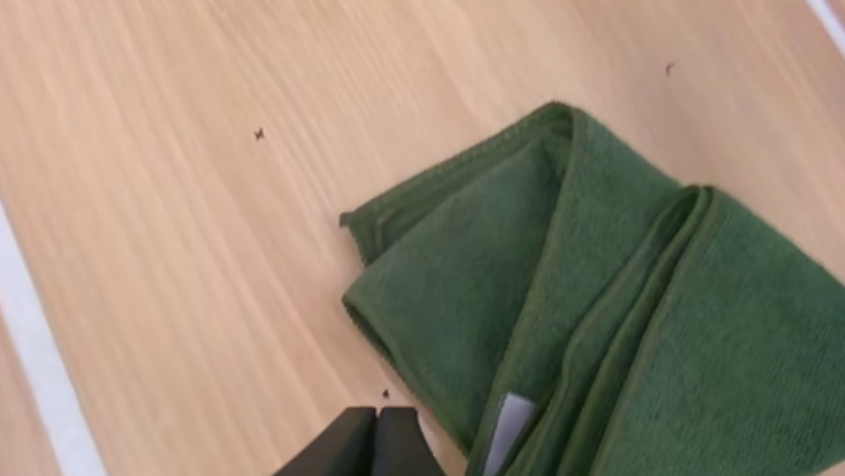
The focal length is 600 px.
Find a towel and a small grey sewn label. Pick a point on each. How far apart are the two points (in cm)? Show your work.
Towel: pixel (696, 368), depth: about 23.2 cm
Small grey sewn label: pixel (519, 408), depth: about 22.8 cm
Gap across the image: about 7.2 cm
Depth gap = 23.2 - 22.8 = 0.4 cm
Distance = sqrt(gap across the image^2 + depth gap^2) = sqrt(7.2^2 + 0.4^2) = 7.2 cm
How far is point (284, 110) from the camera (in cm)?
25.7
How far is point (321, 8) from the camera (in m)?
0.27
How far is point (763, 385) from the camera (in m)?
0.23
